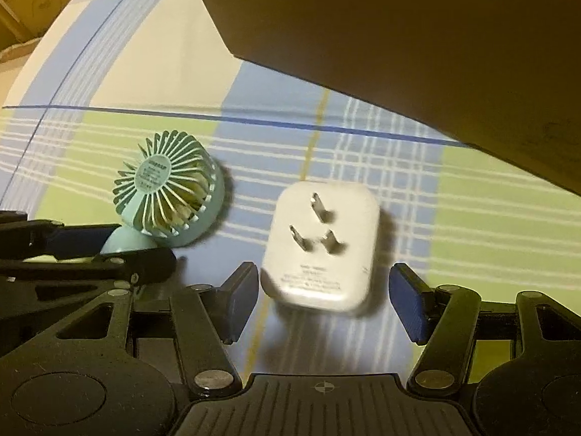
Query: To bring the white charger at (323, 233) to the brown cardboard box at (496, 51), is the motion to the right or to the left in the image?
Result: right
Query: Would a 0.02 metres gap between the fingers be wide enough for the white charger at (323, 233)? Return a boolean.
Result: false
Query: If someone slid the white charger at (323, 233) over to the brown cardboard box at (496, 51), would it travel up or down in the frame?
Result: up
